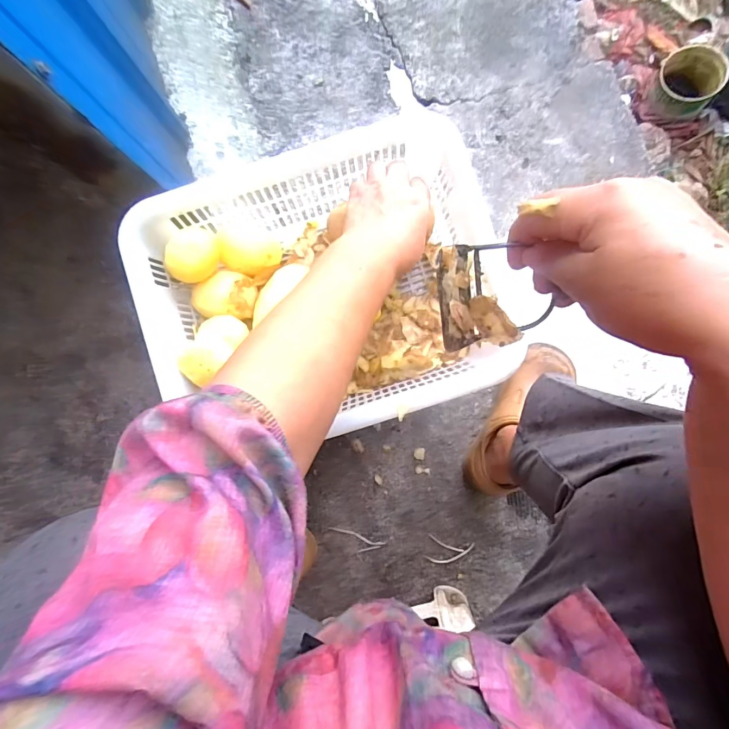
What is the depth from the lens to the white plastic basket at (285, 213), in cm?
43.4
